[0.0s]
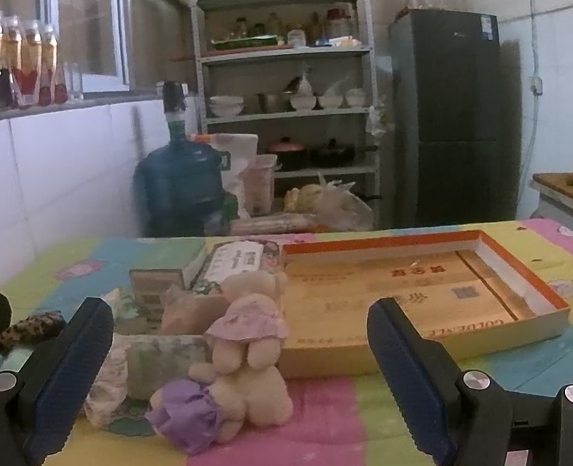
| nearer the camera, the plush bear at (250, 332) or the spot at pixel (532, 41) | plush bear at (250, 332) |
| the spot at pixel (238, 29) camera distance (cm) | 213.8 |
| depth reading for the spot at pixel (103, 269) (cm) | 53.8 |
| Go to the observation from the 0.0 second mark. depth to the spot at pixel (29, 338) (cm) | 30.1 |
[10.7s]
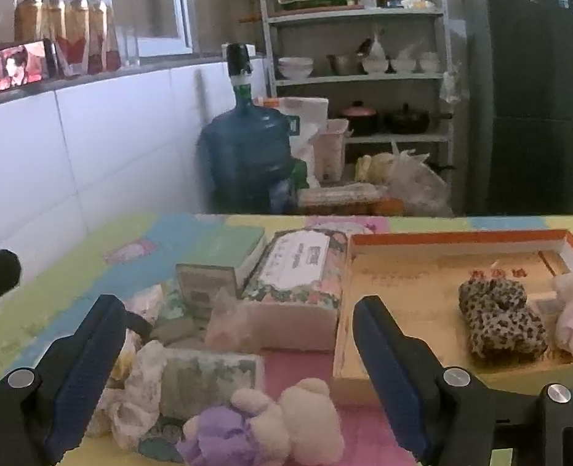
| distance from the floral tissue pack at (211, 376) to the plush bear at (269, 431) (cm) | 6.2 |
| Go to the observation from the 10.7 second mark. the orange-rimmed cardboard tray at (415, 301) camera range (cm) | 37.1 |
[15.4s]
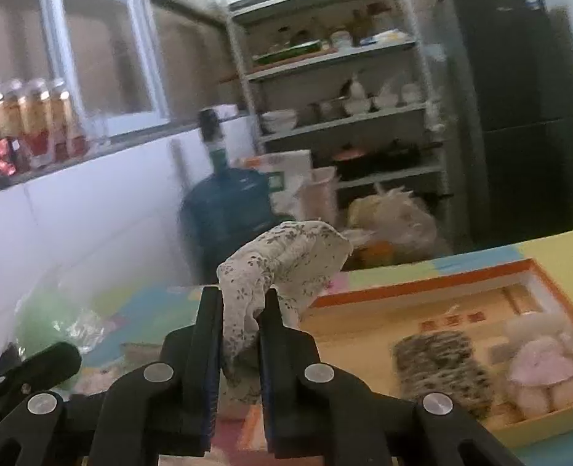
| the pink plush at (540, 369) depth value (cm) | 22.6 |
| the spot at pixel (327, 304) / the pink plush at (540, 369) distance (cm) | 26.3 |
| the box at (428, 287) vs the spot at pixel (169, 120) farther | spot at pixel (169, 120) |
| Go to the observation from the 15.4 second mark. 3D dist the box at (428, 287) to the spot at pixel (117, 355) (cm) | 40.3 |
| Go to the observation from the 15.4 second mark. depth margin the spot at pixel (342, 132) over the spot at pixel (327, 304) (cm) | 176.3 |
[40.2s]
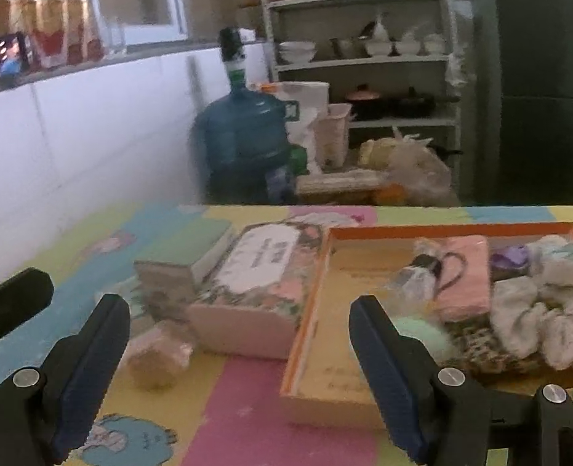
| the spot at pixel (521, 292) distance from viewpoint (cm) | 24.9 |
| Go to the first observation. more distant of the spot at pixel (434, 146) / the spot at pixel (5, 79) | spot at pixel (434, 146) |
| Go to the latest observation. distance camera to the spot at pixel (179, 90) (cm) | 98.8 |
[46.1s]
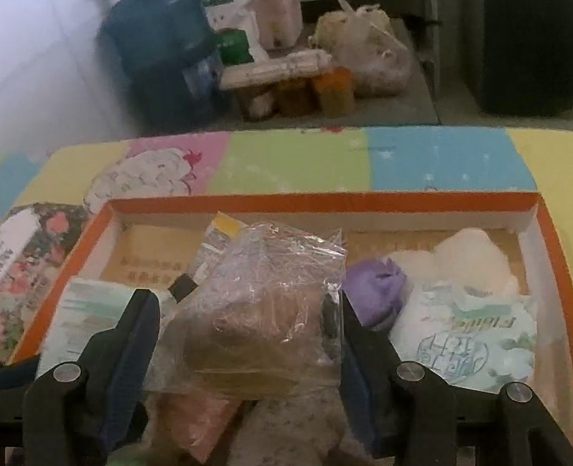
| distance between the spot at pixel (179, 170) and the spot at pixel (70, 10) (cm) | 71.3 |
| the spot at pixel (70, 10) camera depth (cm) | 67.9 |
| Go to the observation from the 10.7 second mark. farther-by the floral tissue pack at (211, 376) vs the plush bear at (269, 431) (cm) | 3.8 |
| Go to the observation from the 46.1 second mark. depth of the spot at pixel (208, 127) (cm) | 95.3 |
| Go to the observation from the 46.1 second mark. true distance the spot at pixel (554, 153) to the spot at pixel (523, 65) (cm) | 161.3 |
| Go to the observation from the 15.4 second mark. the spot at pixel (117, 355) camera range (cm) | 45.9 |
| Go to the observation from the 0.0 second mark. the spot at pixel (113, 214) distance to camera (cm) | 96.3 |
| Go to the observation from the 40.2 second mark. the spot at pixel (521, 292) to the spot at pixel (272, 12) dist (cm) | 203.7 |
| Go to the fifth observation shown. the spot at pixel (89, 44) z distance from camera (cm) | 76.4 |
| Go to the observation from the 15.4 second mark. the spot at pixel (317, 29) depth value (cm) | 208.5 |
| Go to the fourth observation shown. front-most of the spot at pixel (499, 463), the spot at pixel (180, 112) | spot at pixel (499, 463) |
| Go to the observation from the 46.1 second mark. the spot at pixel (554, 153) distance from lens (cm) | 25.7 |
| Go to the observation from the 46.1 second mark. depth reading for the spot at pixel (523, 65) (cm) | 140.1 |
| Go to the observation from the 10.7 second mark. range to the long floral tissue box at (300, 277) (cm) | 33.1 |
